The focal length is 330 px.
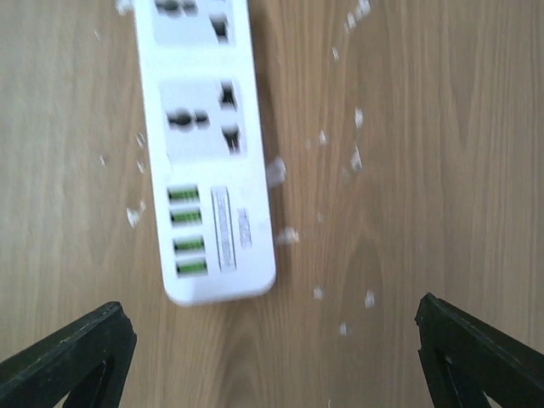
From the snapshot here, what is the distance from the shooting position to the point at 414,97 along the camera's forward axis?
200mm

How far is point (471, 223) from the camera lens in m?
0.208

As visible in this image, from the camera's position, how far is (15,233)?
0.153 meters

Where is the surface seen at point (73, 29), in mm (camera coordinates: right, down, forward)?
(-97, -85, 160)

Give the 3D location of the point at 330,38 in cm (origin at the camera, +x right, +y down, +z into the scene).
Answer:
(3.3, -9.5, 18.9)

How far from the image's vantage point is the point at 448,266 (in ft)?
0.667

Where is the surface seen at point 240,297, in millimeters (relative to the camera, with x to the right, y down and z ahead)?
(-17, 48, 175)

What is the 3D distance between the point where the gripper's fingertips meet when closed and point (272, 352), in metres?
0.095

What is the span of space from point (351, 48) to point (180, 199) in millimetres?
133

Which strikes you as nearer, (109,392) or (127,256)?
(109,392)

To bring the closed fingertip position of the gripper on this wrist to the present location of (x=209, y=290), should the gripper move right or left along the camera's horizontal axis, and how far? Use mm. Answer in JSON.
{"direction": "left", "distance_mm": 28}

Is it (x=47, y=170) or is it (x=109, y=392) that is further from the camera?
(x=47, y=170)

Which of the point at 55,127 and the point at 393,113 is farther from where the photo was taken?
the point at 393,113

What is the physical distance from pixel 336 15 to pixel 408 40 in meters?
0.048

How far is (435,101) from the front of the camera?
204 mm

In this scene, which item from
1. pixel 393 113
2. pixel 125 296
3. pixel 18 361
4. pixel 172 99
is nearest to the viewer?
pixel 18 361

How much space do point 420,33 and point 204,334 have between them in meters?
0.215

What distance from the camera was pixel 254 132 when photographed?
15.0 cm

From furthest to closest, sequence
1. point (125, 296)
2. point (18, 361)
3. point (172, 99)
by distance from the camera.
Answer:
point (125, 296)
point (172, 99)
point (18, 361)

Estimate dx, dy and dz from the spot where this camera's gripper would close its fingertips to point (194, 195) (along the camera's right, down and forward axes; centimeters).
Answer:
(-3.4, -3.7, 4.7)

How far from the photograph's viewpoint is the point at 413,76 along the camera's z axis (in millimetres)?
201

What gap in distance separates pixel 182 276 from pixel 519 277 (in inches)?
8.43

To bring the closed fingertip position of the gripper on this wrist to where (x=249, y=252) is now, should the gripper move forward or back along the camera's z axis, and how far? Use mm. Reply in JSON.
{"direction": "forward", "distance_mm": 53}

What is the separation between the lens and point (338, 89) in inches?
7.47

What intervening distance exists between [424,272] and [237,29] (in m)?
0.169

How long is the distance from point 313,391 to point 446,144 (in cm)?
16.6

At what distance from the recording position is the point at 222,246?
0.477 ft
